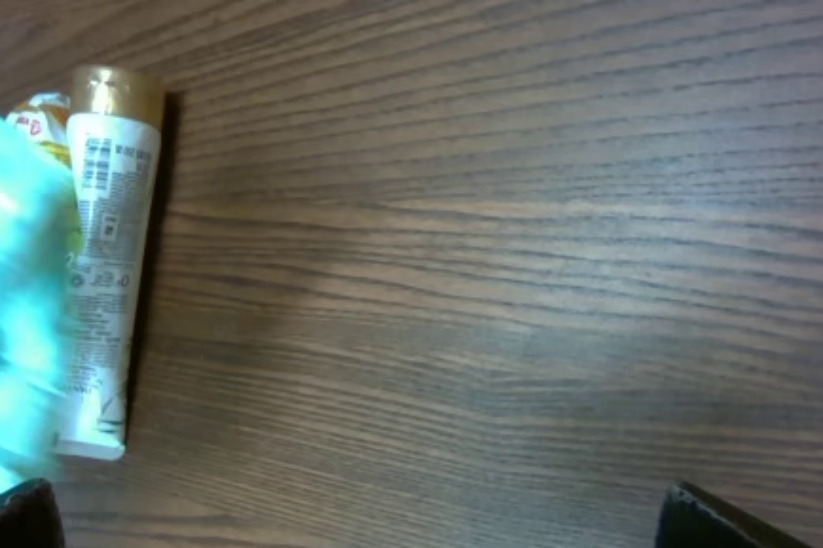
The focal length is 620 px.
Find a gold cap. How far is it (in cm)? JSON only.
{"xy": [114, 91], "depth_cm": 31.0}
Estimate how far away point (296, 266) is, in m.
0.309
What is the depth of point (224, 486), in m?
0.325
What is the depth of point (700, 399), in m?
0.232
